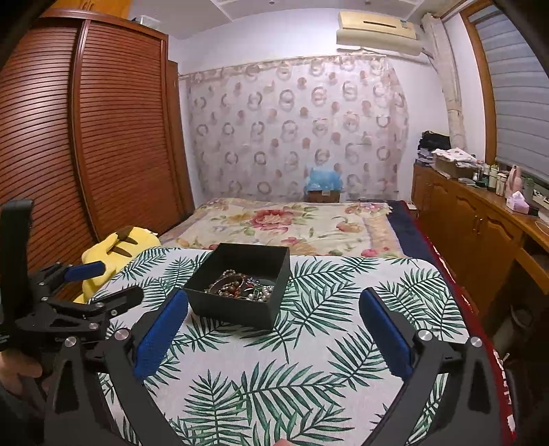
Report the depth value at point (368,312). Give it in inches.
It's roughly 3.6 inches from the lens.

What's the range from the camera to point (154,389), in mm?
The camera is 174 millimetres from point (154,389).

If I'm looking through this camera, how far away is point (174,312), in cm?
It's roughly 9.0 centimetres from the lens.

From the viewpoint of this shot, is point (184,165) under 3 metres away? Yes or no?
Yes

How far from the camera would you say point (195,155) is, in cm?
That's 222.5 centimetres.

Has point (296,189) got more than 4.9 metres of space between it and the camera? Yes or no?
No

